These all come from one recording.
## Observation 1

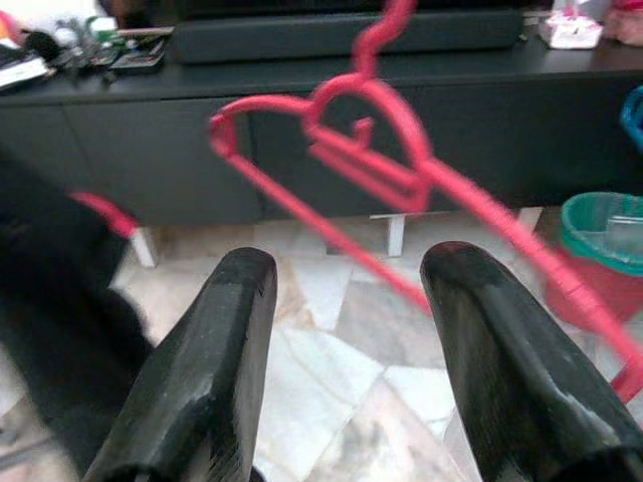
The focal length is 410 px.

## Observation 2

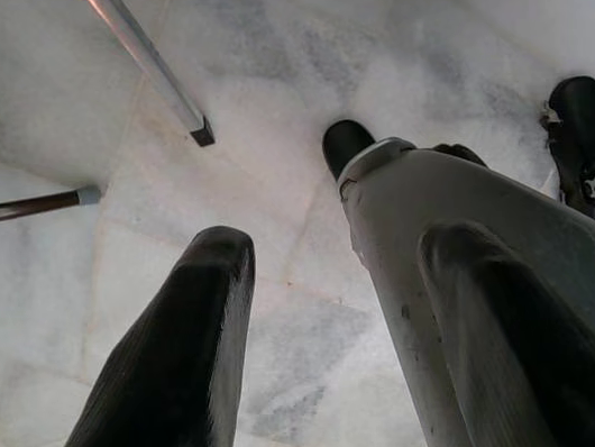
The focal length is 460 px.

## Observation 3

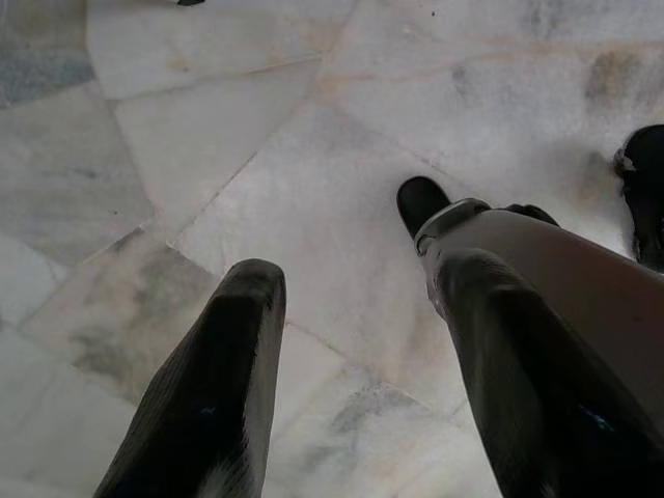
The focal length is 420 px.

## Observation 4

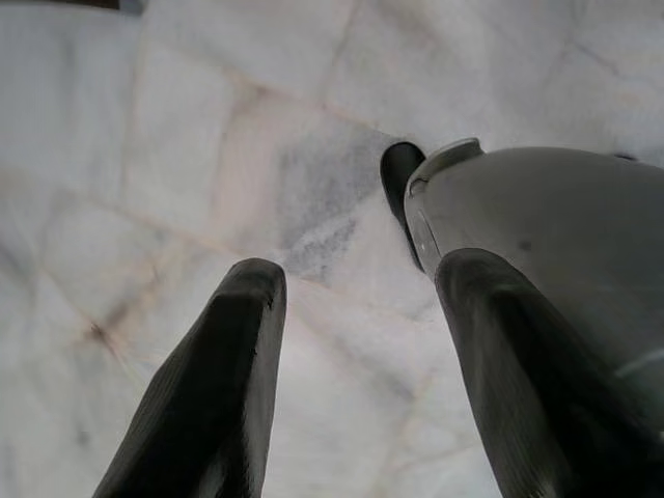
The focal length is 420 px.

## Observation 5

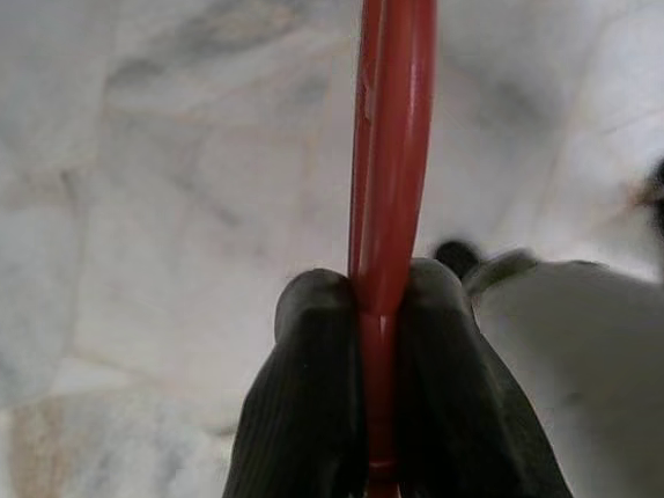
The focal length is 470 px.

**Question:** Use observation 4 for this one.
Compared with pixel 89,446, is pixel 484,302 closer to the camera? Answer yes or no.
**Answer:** Yes

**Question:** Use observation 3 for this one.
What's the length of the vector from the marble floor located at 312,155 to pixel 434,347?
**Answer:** 34.8 centimeters

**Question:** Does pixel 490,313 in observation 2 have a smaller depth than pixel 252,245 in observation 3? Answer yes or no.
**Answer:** Yes

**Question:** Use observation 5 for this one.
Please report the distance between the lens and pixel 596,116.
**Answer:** 57.7 centimeters

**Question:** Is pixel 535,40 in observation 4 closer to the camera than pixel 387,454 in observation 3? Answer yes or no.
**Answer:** Yes

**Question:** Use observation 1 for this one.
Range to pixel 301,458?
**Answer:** 80.0 centimeters

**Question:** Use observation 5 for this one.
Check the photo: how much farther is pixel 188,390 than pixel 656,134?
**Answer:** 12.3 centimeters

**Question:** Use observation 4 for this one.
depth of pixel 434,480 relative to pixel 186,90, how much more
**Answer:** 9.6 centimeters

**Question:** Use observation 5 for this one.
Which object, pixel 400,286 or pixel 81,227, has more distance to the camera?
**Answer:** Pixel 81,227

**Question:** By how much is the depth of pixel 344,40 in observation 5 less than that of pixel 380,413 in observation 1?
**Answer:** 25.6 centimeters

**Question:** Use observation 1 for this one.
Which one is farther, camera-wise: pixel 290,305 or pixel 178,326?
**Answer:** Pixel 290,305

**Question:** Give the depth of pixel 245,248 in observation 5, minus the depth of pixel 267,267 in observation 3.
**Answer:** 56.4 centimeters

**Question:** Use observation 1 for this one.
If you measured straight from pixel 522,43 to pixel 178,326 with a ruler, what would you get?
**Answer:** 117.0 centimeters

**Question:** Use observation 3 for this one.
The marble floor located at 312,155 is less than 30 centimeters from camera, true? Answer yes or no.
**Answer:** No

